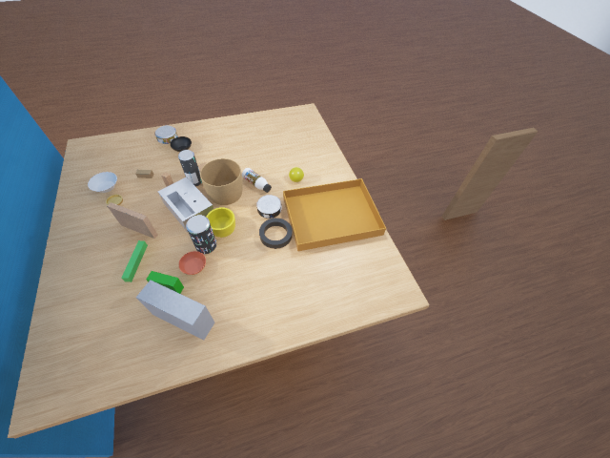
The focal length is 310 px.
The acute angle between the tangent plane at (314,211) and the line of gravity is 90 degrees.
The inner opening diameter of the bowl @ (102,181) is 9.4 cm.
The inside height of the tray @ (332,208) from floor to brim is 3.7 cm.
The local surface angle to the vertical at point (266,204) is 90 degrees.
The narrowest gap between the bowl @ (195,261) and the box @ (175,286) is 3.1 cm.
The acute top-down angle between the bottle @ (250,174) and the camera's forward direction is 51 degrees.
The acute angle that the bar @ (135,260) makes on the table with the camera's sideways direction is 86 degrees.
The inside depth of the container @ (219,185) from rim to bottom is 9.8 cm.
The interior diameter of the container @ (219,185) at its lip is 13.1 cm.
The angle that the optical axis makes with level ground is 54 degrees.
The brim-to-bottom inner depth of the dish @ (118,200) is 0.7 cm.
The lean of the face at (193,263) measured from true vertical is 89 degrees.
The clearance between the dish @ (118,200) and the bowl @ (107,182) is 2.3 cm.
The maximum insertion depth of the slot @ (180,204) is 4.7 cm.
